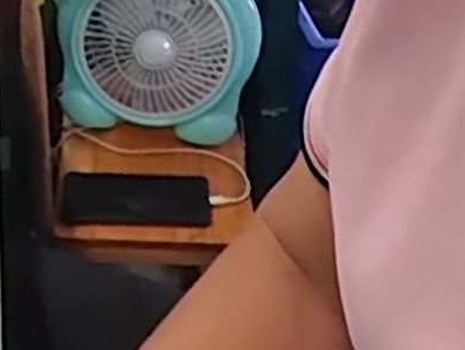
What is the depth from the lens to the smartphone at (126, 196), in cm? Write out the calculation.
Edges: (59, 198), (210, 200)
Physical span across the line of sight ~ 17.4 cm
Apparent span = sqrt((210 - 59)**2 + (200 - 198)**2) = 151 px
Focal length ~ 870 px
Distance from the camera = focal length * physical span / apparent span = 870 * 17.4 / 151 = 100.3 cm
